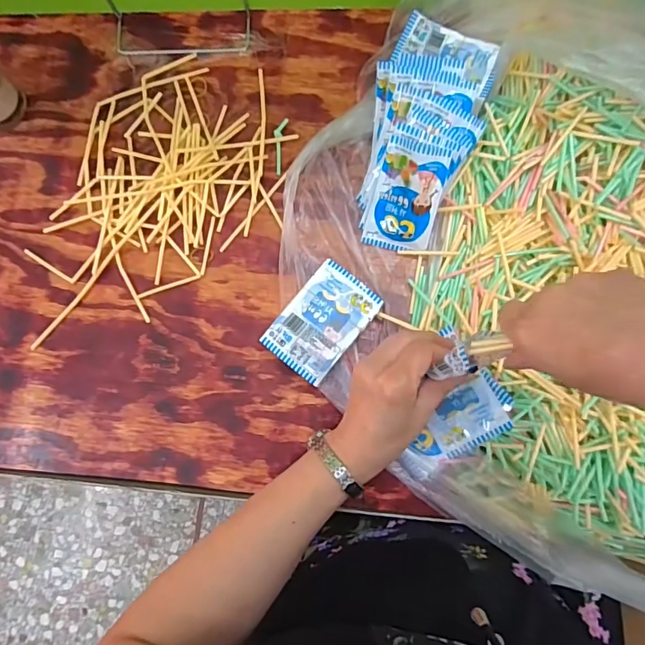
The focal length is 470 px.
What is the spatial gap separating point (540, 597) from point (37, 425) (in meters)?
0.474

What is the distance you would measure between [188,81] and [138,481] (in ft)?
1.383

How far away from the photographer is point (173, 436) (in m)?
0.459

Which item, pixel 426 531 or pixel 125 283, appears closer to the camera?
pixel 426 531

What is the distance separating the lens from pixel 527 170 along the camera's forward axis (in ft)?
1.492

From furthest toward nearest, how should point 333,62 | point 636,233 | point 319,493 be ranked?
point 333,62, point 636,233, point 319,493

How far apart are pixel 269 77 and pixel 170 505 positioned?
0.894 metres

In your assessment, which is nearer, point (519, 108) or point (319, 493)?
point (319, 493)

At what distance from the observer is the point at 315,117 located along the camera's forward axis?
19.89 inches

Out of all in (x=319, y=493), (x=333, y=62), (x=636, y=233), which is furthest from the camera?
(x=333, y=62)

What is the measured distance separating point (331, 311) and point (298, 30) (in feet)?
1.075

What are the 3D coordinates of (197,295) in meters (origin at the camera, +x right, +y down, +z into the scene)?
(-0.127, -0.028, 0.477)

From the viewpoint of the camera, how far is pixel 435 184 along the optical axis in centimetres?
43.9

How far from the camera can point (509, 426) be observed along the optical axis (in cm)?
41.4

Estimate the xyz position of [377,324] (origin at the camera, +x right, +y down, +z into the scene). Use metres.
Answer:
(0.054, 0.002, 0.466)

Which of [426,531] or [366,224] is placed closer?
[426,531]

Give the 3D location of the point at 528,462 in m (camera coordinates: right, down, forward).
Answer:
(0.178, 0.121, 0.406)

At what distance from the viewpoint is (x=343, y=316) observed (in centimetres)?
44.4

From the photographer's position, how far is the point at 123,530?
40.91 inches

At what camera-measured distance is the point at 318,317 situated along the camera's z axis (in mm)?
442

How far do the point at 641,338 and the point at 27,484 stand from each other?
121.8 centimetres

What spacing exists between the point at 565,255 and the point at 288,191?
0.838ft

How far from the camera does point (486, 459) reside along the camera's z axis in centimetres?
42.3
